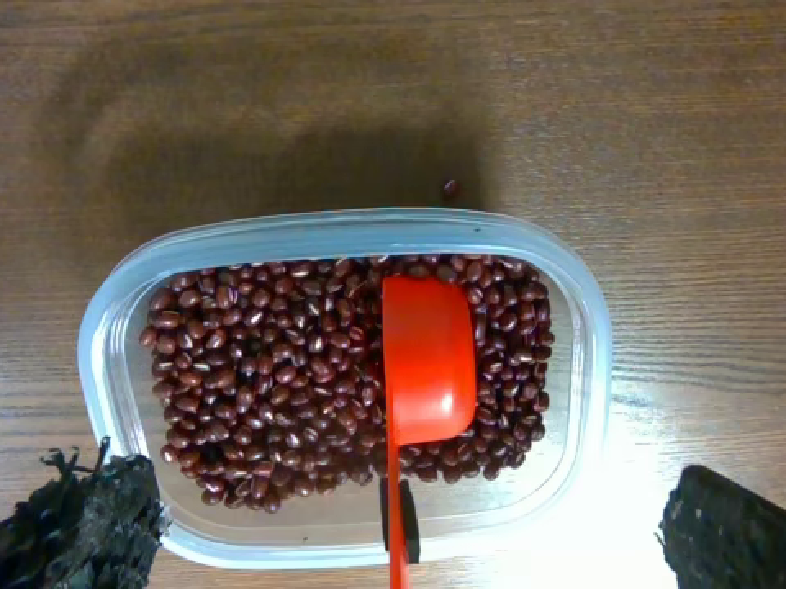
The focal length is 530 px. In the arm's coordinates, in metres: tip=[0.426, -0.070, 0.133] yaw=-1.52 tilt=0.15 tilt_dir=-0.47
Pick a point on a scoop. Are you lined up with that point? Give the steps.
Scoop: pixel (428, 329)
Spot straight below the gripper: (403, 330)
Error right in the image ~ 0.008 m
Error up in the image ~ 0.000 m
Image right, in the arm's axes = (cos(yaw), sin(yaw)) = (cos(-1.52), sin(-1.52)) = (0.051, -0.999)
Image up, in the arm's axes = (-sin(yaw), cos(yaw)) = (0.999, 0.051)
Move = error right * image right + error up * image up = 0.008 * (0.051, -0.999) + 0.000 * (0.999, 0.051) = (0.000, -0.008) m
Target = tip + move = (0.426, -0.070) + (0.000, -0.008) = (0.426, -0.078) m
Length of the move = sqrt(0.000**2 + (-0.008)**2) = 0.008 m
Lined up (within 0.02 m)? 0.008 < 0.02, so yes
